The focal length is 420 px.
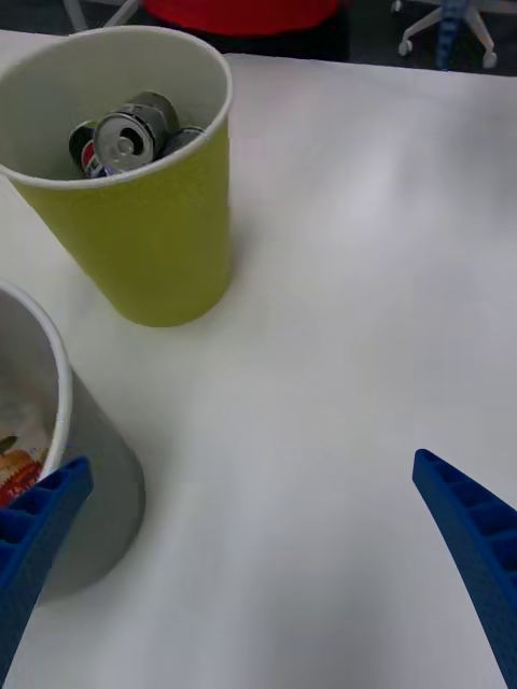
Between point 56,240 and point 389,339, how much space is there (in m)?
0.448

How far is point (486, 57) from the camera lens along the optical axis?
2123 mm

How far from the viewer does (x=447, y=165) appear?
1.948 ft

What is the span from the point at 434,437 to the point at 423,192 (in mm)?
342

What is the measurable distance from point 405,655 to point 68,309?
1.596 ft

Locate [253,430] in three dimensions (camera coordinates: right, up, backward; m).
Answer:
(-0.003, -0.084, -0.429)

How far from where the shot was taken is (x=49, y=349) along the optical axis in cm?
24.9

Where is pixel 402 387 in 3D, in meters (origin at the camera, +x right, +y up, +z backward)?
(0.152, -0.042, -0.442)

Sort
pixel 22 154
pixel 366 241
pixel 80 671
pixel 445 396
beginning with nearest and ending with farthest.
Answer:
1. pixel 80 671
2. pixel 22 154
3. pixel 445 396
4. pixel 366 241

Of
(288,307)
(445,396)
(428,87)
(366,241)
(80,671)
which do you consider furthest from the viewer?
(428,87)

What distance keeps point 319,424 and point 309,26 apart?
2.499 feet

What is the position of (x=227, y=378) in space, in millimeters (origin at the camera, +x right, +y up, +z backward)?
(-31, -34, -457)

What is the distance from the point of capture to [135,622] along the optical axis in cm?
35.4

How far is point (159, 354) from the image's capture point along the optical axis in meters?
0.475

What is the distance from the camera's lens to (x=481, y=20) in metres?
2.127

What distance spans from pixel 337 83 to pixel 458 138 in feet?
0.740

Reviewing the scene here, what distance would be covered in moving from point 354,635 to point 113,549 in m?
0.210

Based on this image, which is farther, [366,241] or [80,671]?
[366,241]

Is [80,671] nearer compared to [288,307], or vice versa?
[80,671]

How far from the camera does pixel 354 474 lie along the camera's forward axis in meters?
0.403

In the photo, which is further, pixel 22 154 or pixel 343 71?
pixel 343 71

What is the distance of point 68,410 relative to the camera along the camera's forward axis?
20.3 cm

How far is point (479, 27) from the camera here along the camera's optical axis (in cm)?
210.0
